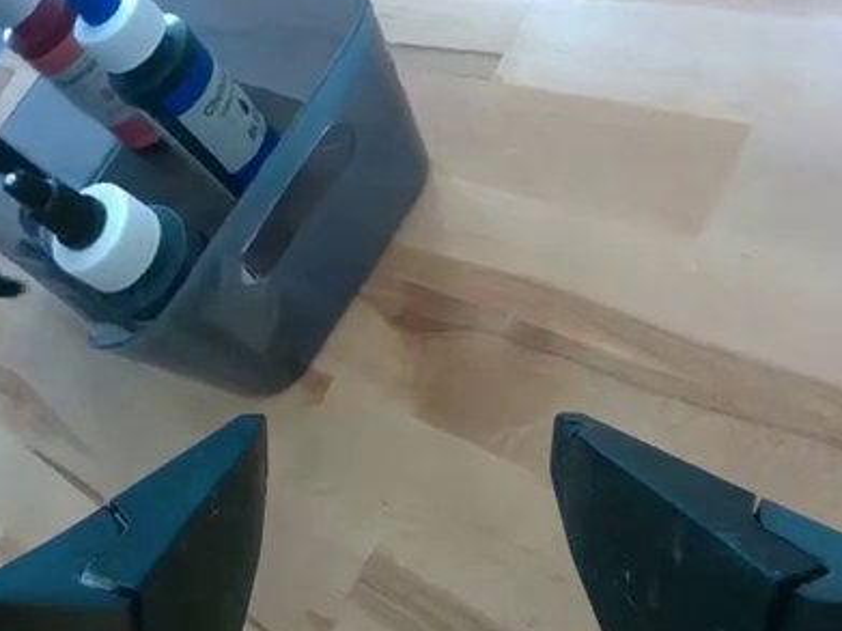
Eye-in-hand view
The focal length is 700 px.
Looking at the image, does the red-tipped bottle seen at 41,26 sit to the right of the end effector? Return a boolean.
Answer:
False
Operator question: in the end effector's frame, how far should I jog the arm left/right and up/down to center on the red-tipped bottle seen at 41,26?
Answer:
It's 13.8 cm left and 7.3 cm up.
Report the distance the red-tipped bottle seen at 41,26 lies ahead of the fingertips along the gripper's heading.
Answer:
That'd be 20.6 cm.
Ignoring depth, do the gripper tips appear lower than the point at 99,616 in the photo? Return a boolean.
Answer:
False.
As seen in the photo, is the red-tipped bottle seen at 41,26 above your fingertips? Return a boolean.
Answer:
True.
